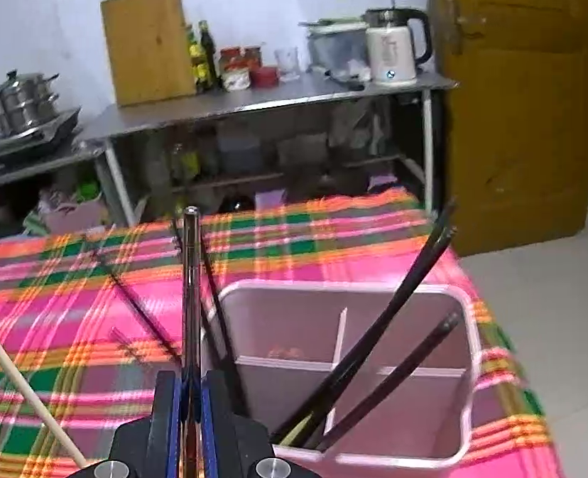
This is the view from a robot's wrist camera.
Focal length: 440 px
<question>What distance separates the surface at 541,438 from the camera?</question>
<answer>27.8 cm</answer>
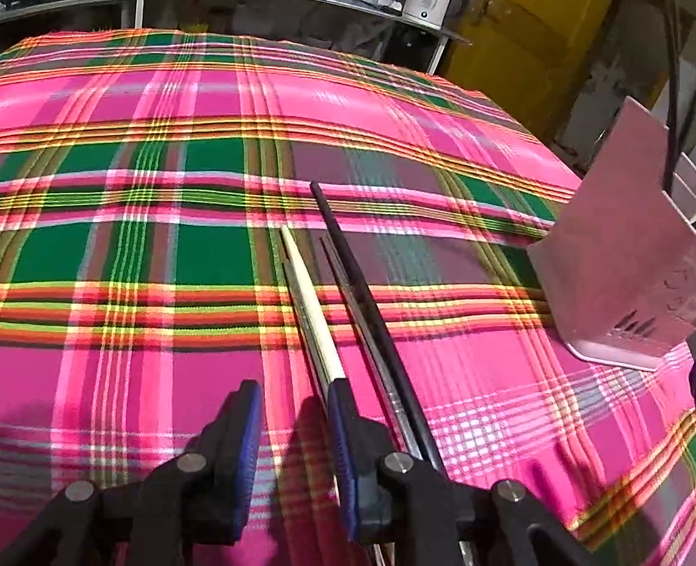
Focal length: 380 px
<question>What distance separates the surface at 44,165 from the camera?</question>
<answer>15.6 cm</answer>
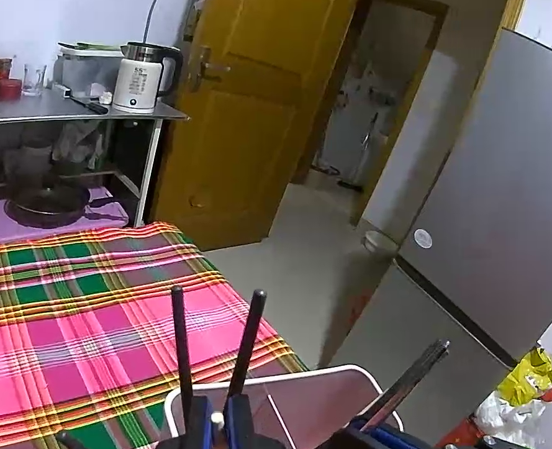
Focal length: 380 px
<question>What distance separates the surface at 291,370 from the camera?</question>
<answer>40.4 cm</answer>
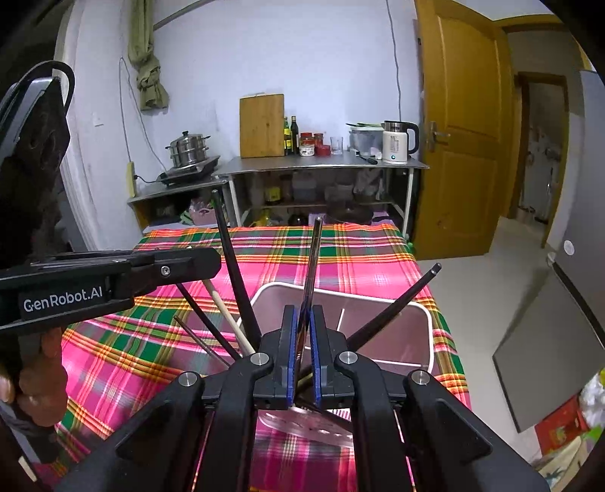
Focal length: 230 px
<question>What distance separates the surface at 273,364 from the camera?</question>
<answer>7.5 cm</answer>
